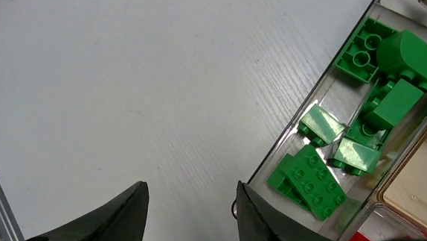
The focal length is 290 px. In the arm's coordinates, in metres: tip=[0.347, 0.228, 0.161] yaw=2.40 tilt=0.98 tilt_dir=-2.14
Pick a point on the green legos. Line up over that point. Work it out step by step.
Green legos: pixel (315, 173)
Going straight down, the gripper lands at: (232, 183)
Error right in the picture ≈ 0.073 m
Error up in the picture ≈ 0.010 m
Picture right, in the arm's axes = (cos(yaw), sin(yaw)) = (cos(2.40), sin(2.40)) = (-0.737, 0.675)
Picture up, in the arm's axes = (-sin(yaw), cos(yaw)) = (-0.675, -0.737)
Move = error right * picture right + error up * picture up = 0.073 * (-0.737, 0.675) + 0.010 * (-0.675, -0.737) = (-0.061, 0.042) m
Target = tip + move = (0.347, 0.228) + (-0.061, 0.042) = (0.286, 0.270) m
Length of the move = sqrt((-0.061)^2 + 0.042^2) = 0.074 m
Lined up already (within 0.02 m)? 0.074 >= 0.02, so no
